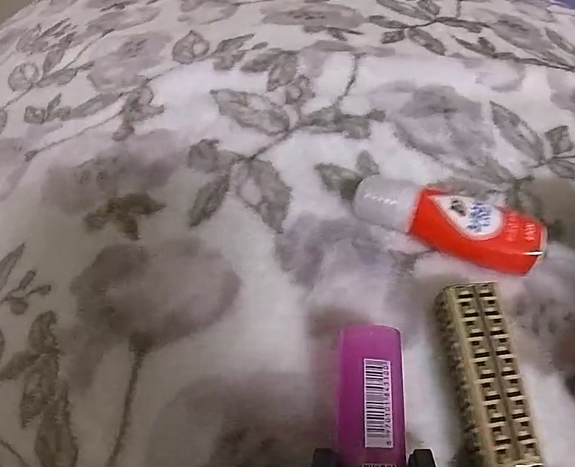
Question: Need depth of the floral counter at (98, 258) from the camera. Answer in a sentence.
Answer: The camera sees the floral counter at (98, 258) at a depth of 17.1 centimeters.

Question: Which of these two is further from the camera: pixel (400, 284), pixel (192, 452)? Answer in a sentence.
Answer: Of pixel (400, 284) and pixel (192, 452), the one with the larger depth is pixel (400, 284).

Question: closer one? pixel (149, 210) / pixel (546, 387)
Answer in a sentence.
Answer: Between pixel (149, 210) and pixel (546, 387), the lens is nearest to pixel (546, 387).

